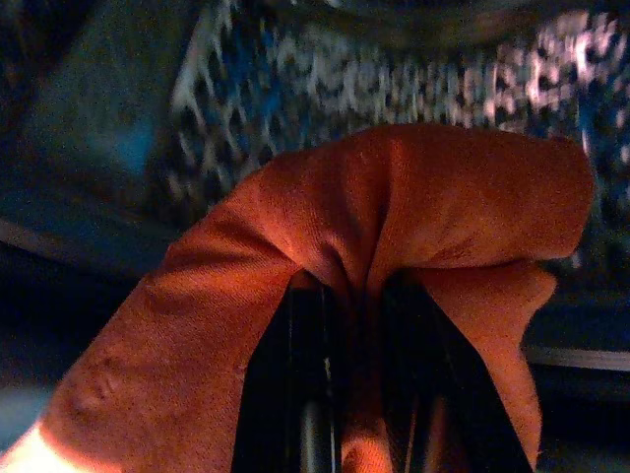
Pick the nearer of the spot at pixel (413, 225) and the spot at pixel (498, 435).
spot at pixel (498, 435)
Based on this photo, what's the distance between the spot at pixel (413, 225) and the spot at pixel (175, 301) (centimetres)? Number only.
6.4
What is the Euclidean distance between the spot at pixel (386, 299) and the spot at pixel (494, 304) (centimetres)? Number only.
2.8
